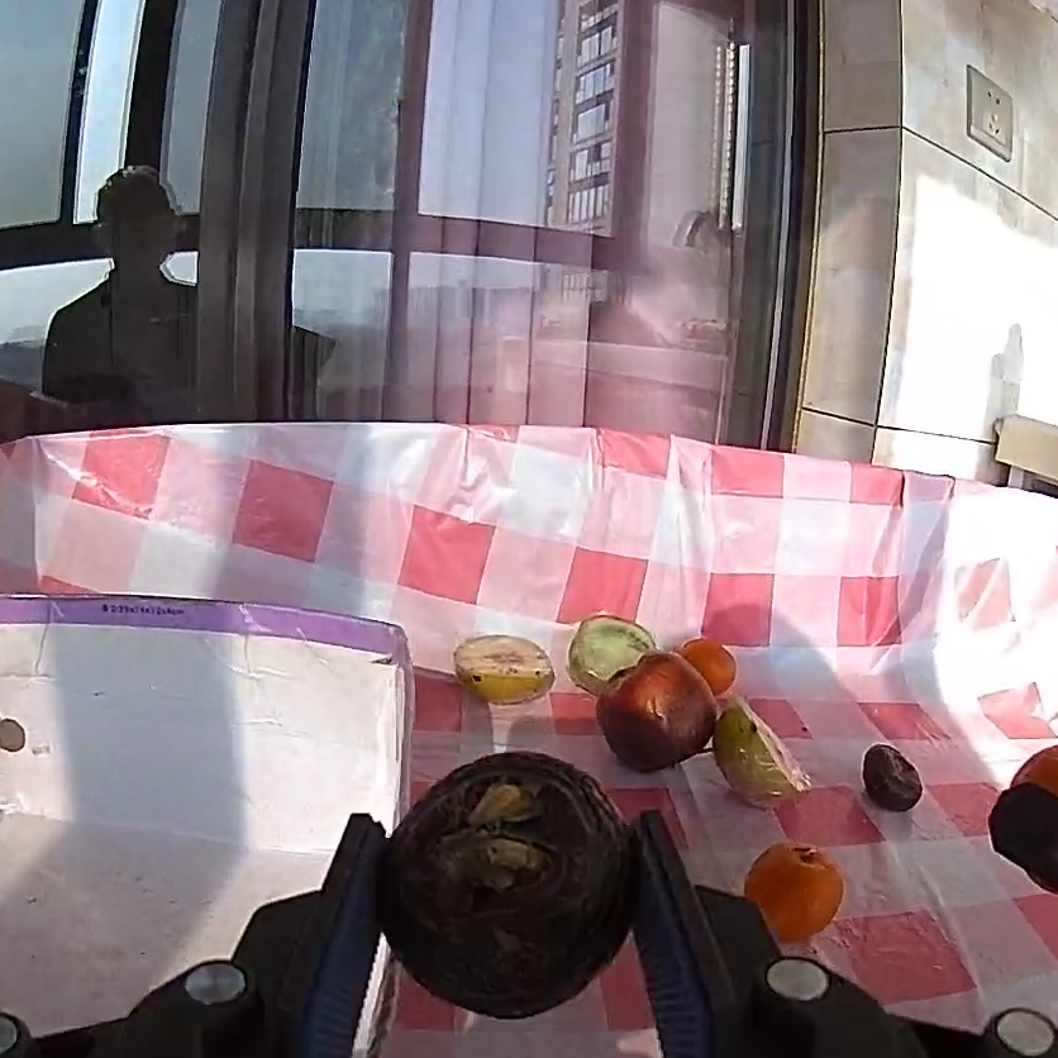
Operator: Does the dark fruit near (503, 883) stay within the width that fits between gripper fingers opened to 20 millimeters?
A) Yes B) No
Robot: B
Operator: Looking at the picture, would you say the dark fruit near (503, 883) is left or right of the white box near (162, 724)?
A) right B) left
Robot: A
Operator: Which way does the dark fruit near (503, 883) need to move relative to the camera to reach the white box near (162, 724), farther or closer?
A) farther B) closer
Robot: A
